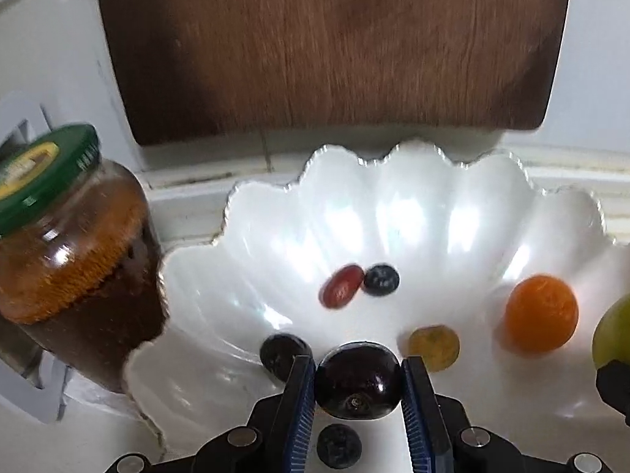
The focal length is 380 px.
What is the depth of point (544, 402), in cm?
18.7
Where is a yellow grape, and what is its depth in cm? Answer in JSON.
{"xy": [433, 345], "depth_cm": 19.4}
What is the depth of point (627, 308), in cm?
12.4
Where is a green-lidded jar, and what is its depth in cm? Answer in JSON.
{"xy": [61, 251], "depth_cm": 12.4}
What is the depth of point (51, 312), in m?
0.12
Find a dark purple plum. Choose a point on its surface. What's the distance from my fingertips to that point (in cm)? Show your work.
Where the fingertips would meet: pixel (356, 368), depth ≈ 13.1 cm
Dark purple plum: pixel (358, 380), depth ≈ 11.1 cm
Ahead = object depth − fingertip depth = 11.1 − 13.1 = -2.0 cm
Right of the fingertips ≈ 0.1 cm
Down from the fingertips ≈ -0.1 cm
Distance = √(ahead² + right² + down²) = √((-2.0)² + 0.1² + (-0.1)²) = 2.0 cm
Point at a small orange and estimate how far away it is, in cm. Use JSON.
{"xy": [540, 310], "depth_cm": 19.2}
